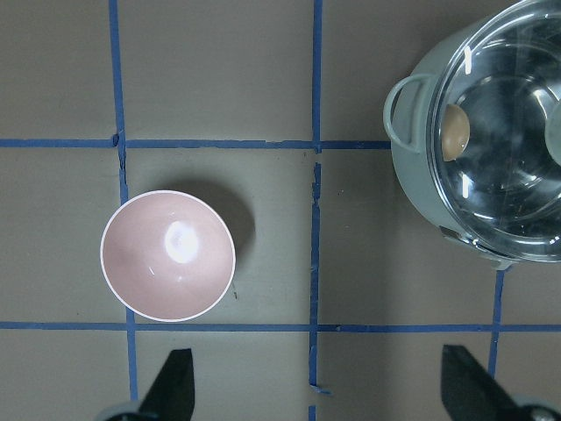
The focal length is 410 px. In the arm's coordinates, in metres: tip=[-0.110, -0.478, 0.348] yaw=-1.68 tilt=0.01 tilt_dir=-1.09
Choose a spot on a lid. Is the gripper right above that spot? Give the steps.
Lid: pixel (493, 149)
Spot straight below the gripper: (293, 227)
Offset right in the image: about 0.232 m
Offset up in the image: about 0.089 m
Image right, in the arm's axes = (cos(yaw), sin(yaw)) = (cos(-1.68), sin(-1.68)) = (-0.109, -0.994)
Image up, in the arm's axes = (-sin(yaw), cos(yaw)) = (0.994, -0.109)
Move = offset right * image right + offset up * image up = 0.232 * (-0.109, -0.994) + 0.089 * (0.994, -0.109) = (0.063, -0.240) m
Target = tip + move = (-0.110, -0.478) + (0.063, -0.240) = (-0.047, -0.718) m
Distance to move = sqrt(0.063^2 + (-0.240)^2) = 0.248 m
Lined up (within 0.02 m)? 0.248 >= 0.02, so no
